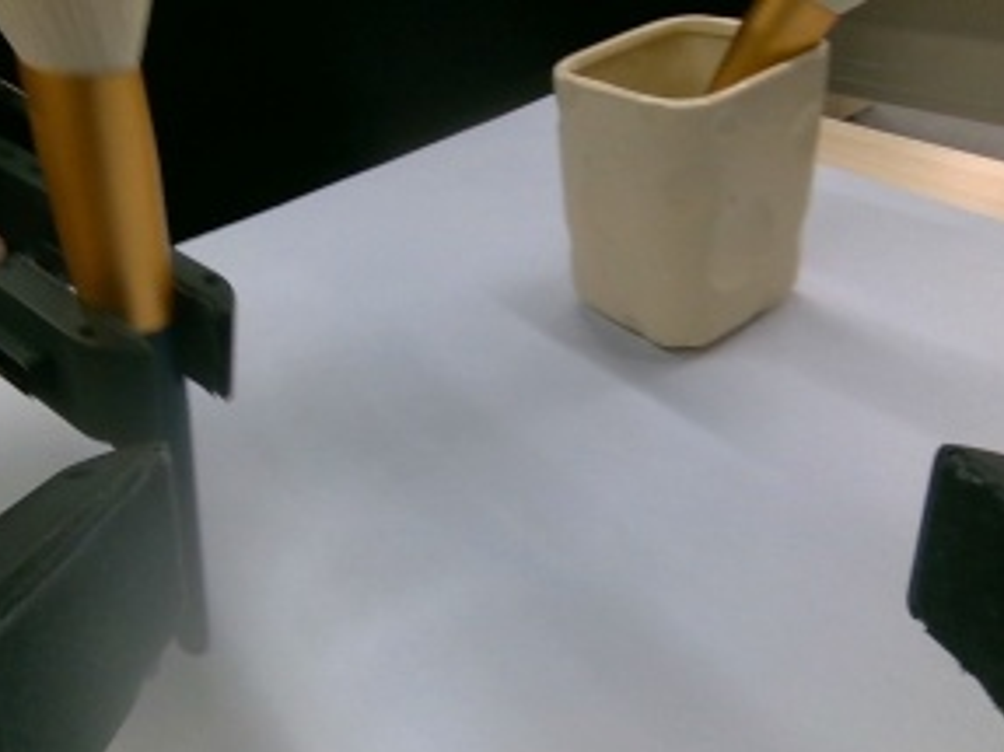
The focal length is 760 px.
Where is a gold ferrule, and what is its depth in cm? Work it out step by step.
Pixel: (85, 110)
Edge pixels: (53, 205), (160, 184)
Span in the image = sqrt((160 - 53)^2 + (205 - 184)^2) = 109 px
Actual span: about 1.8 cm
Depth = focal length * actual span / span in the image = 760 * 1.8 / 109 = 12.6 cm
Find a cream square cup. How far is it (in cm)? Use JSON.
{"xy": [690, 162], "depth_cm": 26.1}
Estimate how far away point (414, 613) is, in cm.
24.7
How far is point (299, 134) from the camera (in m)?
0.79
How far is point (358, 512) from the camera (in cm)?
28.4
